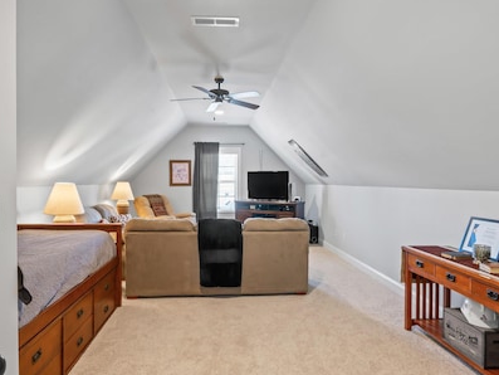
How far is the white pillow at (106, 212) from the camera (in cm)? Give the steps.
Edge pixels: (93, 208), (115, 209)
True size: about 34.1 cm
Apparent size = sqrt((115 - 93)^2 + (209 - 208)^2) = 22 px
Focal length: about 370 px
Depth = focal length * true size / apparent size = 370 * 34.1 / 22 = 573.5 cm
